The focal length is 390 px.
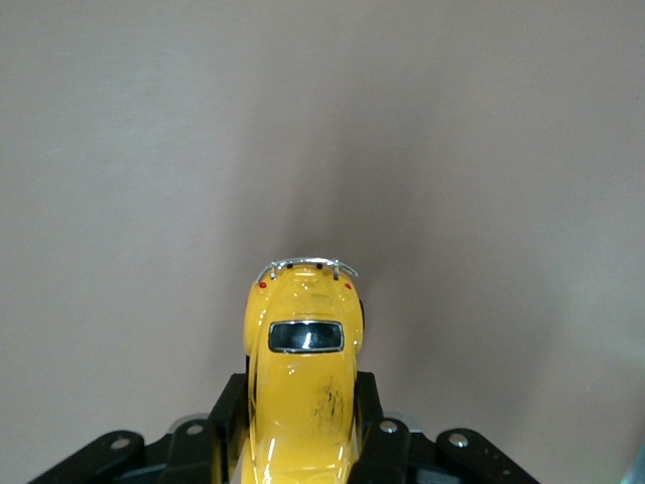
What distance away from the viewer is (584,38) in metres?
0.266

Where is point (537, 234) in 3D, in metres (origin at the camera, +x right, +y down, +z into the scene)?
(0.158, -0.009, 0.289)

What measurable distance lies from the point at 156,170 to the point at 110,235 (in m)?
0.047

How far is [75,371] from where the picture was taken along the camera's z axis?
0.241 metres

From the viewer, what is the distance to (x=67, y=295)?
23.2cm

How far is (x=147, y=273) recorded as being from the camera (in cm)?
23.9

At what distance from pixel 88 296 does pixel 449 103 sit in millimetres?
258

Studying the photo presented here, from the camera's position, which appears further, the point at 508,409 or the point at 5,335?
the point at 508,409

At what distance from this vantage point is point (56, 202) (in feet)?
0.725

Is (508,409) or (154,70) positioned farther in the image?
(508,409)

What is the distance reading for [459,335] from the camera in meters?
0.292

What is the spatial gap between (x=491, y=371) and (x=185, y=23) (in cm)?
31.7

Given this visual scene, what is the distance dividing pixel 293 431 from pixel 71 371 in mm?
184

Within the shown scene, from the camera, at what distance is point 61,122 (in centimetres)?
21.4

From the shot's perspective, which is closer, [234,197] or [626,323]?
[234,197]

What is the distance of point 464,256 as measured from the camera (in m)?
0.280

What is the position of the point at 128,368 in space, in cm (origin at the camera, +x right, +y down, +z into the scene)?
(-12.6, 7.8, 24.8)
